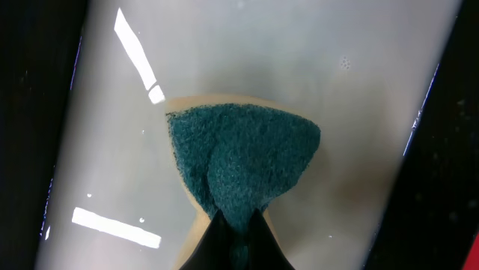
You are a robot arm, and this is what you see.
grip width for the green sponge (centimeters) = 5.3
distance camera to the green sponge (centimeters) = 9.9
